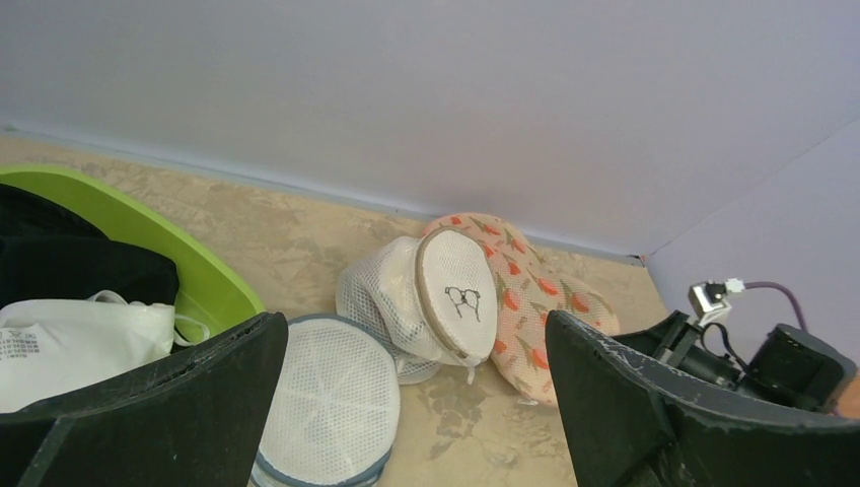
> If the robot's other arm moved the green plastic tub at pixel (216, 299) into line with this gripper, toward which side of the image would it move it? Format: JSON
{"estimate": "right"}
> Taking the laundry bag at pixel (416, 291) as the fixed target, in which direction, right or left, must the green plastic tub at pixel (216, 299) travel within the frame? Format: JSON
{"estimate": "right"}
